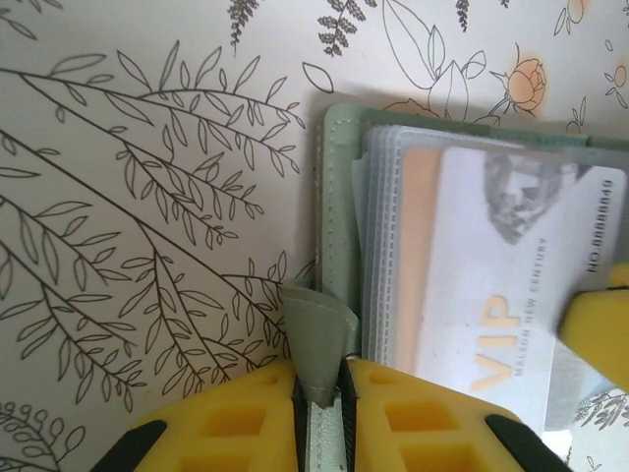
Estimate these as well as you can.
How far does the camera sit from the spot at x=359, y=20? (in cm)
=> 9.1 cm
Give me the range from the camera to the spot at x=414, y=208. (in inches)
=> 3.5 in
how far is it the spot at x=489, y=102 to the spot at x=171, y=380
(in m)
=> 0.116 m
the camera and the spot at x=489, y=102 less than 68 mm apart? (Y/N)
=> N
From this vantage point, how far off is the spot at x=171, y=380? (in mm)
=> 82 mm
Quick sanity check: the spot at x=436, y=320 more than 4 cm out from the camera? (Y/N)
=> Y
